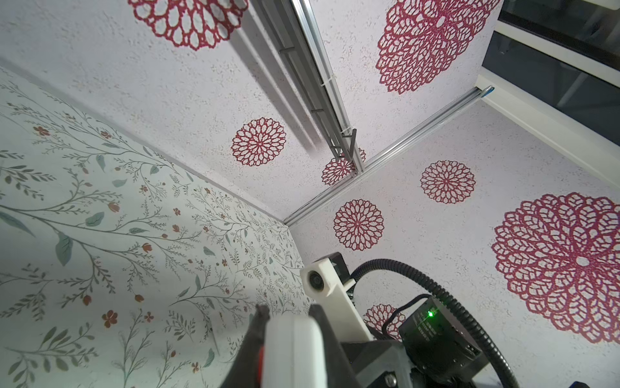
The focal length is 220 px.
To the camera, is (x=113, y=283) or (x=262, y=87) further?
(x=262, y=87)

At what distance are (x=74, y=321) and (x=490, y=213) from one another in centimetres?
103.8

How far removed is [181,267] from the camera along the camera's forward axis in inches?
14.68

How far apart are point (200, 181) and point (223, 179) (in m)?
0.123

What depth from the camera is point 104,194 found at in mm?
326

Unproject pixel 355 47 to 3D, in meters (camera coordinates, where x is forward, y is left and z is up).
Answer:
(0.546, -0.160, 0.341)

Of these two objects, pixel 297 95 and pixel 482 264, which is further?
pixel 482 264

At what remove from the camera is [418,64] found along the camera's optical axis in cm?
66.9

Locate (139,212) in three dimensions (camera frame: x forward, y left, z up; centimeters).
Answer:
(36.1, 25.3, -3.2)

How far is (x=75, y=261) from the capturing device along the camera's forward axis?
25.1cm

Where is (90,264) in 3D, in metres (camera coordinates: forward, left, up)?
(0.262, 0.243, -0.082)

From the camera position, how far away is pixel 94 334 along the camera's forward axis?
0.231 m

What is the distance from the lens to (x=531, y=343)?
0.605 metres

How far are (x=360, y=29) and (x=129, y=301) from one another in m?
0.666

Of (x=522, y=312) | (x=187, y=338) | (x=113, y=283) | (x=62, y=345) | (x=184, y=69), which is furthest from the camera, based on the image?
(x=522, y=312)

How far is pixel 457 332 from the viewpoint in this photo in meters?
0.201

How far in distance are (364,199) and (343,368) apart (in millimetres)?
928

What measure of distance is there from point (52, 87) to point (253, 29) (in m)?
0.360

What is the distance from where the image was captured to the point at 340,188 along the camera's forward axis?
98.2 cm

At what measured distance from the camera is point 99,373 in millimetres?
218

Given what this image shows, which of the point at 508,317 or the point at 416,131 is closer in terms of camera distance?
the point at 508,317

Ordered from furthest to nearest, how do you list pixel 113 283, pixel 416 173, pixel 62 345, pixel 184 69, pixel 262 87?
pixel 416 173 → pixel 262 87 → pixel 184 69 → pixel 113 283 → pixel 62 345

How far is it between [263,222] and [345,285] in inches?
22.45
